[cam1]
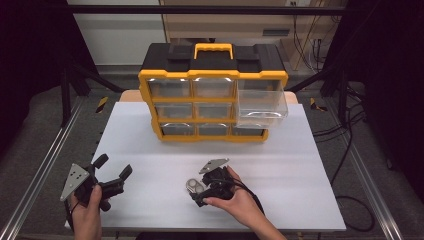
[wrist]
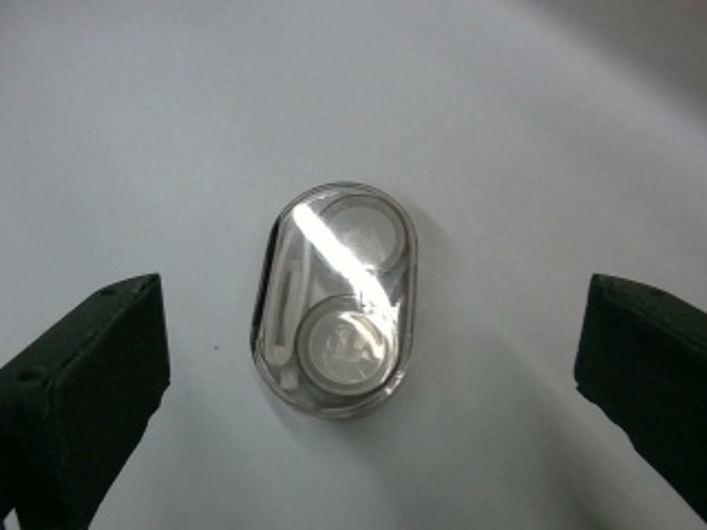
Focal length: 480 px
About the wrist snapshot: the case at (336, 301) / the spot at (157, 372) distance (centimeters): 5.0
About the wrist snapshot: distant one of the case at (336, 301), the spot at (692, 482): case at (336, 301)
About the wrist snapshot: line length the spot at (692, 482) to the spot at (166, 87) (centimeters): 18.9
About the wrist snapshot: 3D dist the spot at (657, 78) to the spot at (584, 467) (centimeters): 12.6
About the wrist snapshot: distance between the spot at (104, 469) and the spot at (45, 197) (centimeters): 13.0
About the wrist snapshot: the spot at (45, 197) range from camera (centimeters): 16.2
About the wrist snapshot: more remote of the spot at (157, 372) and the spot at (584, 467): spot at (584, 467)
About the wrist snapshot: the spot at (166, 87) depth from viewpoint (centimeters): 17.9
